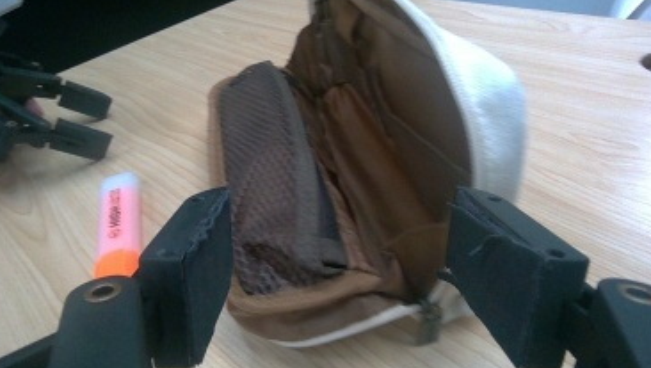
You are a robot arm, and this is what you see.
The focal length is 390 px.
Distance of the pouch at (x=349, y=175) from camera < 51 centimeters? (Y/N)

Y

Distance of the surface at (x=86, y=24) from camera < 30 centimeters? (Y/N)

N

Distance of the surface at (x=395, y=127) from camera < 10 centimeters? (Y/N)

N

